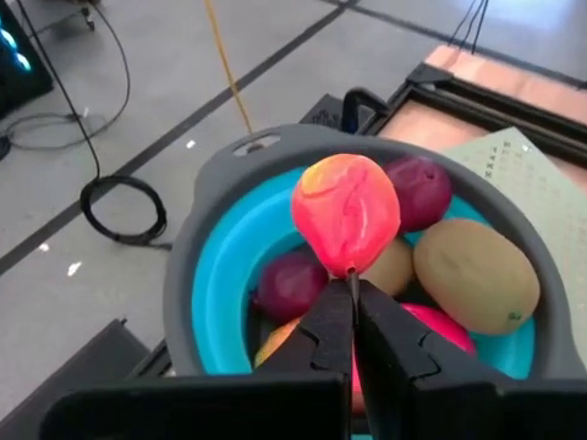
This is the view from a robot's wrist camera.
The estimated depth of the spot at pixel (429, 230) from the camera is 0.22 meters.
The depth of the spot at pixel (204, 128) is 1.95 meters.
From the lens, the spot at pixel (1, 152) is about 1.90 meters away.
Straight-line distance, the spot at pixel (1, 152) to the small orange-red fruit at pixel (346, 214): 2.28 meters.
